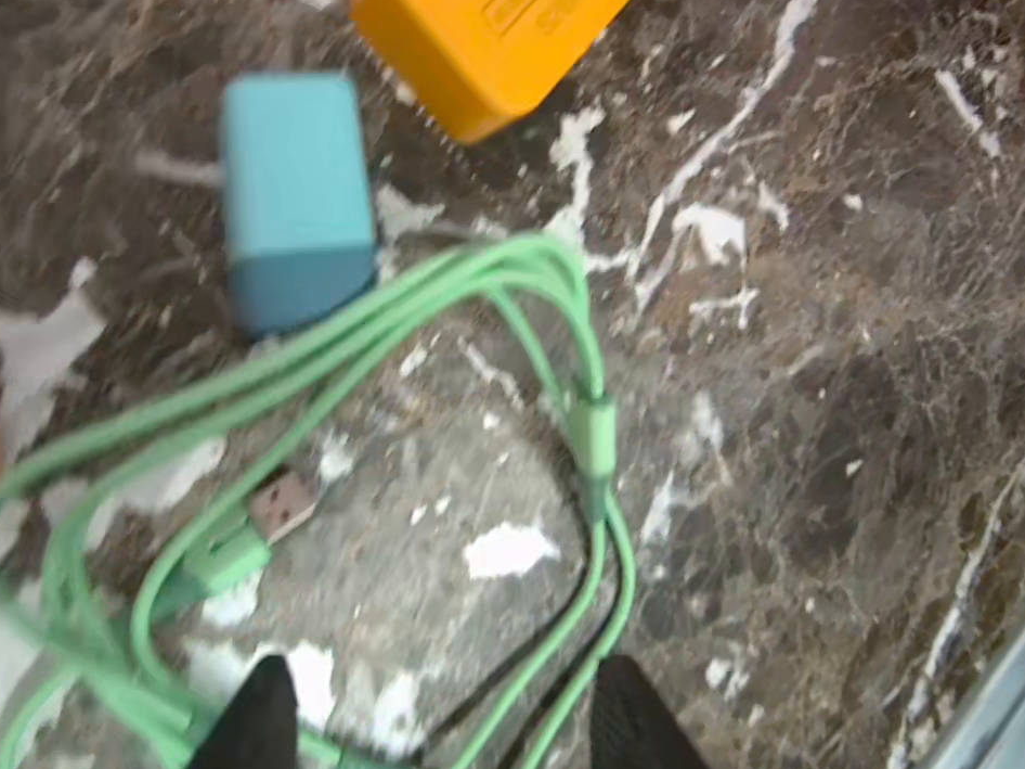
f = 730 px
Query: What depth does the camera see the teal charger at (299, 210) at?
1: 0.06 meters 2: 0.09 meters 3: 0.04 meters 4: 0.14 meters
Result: 4
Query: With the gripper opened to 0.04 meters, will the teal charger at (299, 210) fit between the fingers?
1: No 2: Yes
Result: 2
